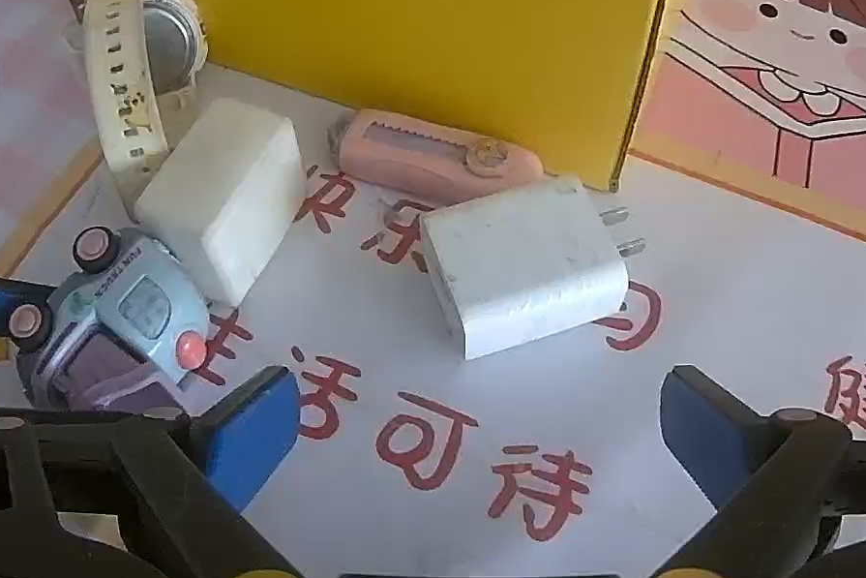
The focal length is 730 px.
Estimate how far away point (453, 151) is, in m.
0.241
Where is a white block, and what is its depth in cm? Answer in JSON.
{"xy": [223, 201], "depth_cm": 19.6}
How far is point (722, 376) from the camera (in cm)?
20.8
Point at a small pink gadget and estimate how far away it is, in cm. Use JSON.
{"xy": [433, 162], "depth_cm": 23.7}
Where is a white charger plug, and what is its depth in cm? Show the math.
Position in the image: (524, 262)
Endpoints: (436, 290), (610, 236)
Size in pixels = sqrt((610 - 436)**2 + (290 - 236)**2) = 182 px
Real size ~ 5.2 cm
Distance from the camera = focal length * real size / size in pixels = 730 * 5.2 / 182 = 20.9 cm
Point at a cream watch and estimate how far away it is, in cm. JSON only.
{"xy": [142, 70], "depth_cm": 19.9}
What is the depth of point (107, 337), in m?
0.169
